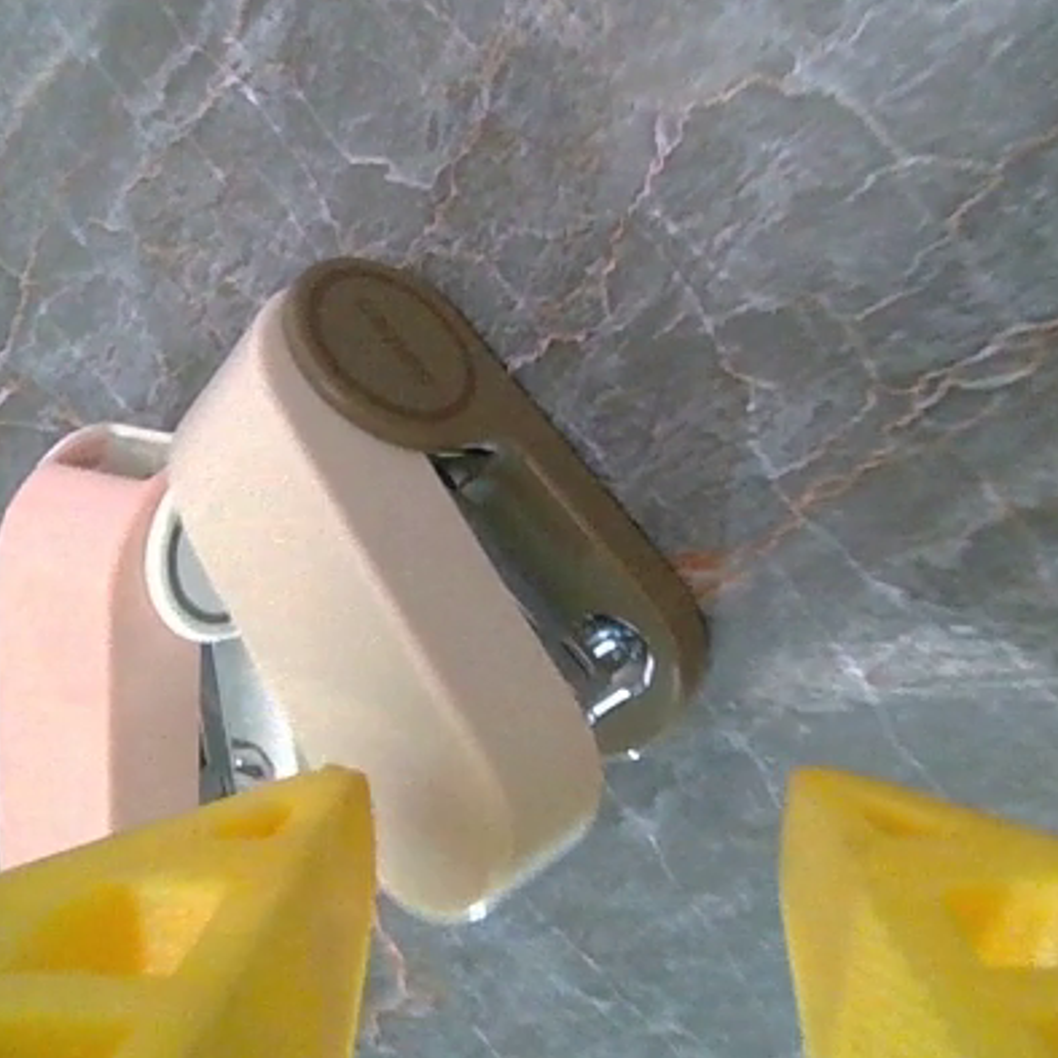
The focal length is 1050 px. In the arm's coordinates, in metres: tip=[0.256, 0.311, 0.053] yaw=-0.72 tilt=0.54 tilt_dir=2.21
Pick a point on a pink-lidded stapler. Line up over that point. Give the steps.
Pink-lidded stapler: pixel (363, 514)
Going straight down, the gripper lands at: (727, 643)
Gap right in the picture ≈ -0.030 m
Gap up in the picture ≈ 0.020 m
Picture right, in the arm's axes = (cos(yaw), sin(yaw)) = (cos(-0.72), sin(-0.72)) = (0.752, -0.659)
Picture up, in the arm's axes = (-sin(yaw), cos(yaw)) = (0.659, 0.752)
Move = gap right · picture right + gap up · picture up = -0.030 · (0.752, -0.659) + 0.020 · (0.659, 0.752) = (-0.009, 0.035) m
Goal = tip + move = (0.256, 0.311) + (-0.009, 0.035) = (0.247, 0.346) m
Distance to move = √((-0.009)² + 0.035²) = 0.036 m
Lined up before moving (within 0.02 m)? 0.036 ≥ 0.02, so no
